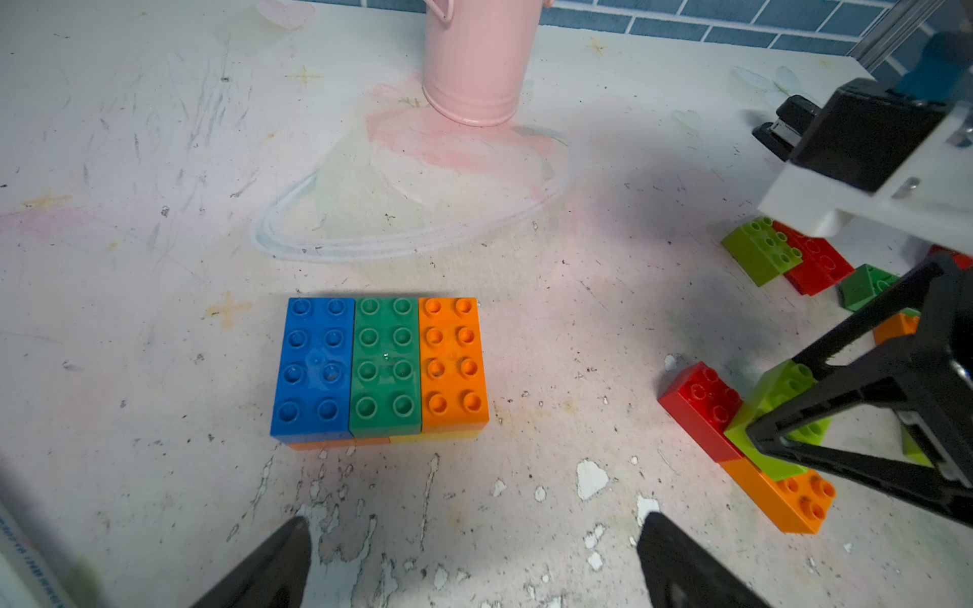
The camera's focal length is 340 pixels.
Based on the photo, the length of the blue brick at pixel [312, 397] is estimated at 6.4 centimetres.
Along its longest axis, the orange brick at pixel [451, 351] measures 6.4 centimetres.
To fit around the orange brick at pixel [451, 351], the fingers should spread 3.0 centimetres.
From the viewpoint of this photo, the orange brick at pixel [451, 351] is 17.2 centimetres away.
